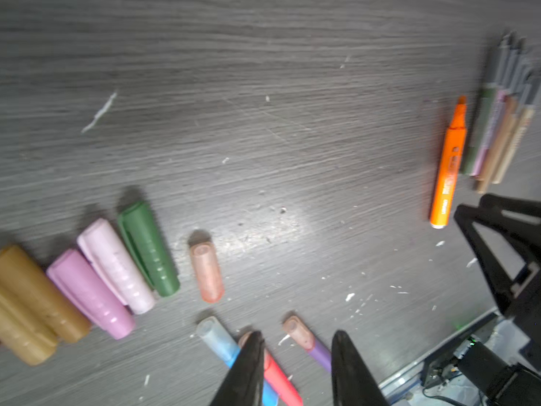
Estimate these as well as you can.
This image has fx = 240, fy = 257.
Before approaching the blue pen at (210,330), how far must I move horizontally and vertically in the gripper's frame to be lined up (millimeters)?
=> 60 mm to the left and 66 mm down
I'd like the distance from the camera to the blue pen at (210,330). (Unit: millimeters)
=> 177 mm
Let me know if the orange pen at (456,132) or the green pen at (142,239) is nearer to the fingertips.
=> the green pen
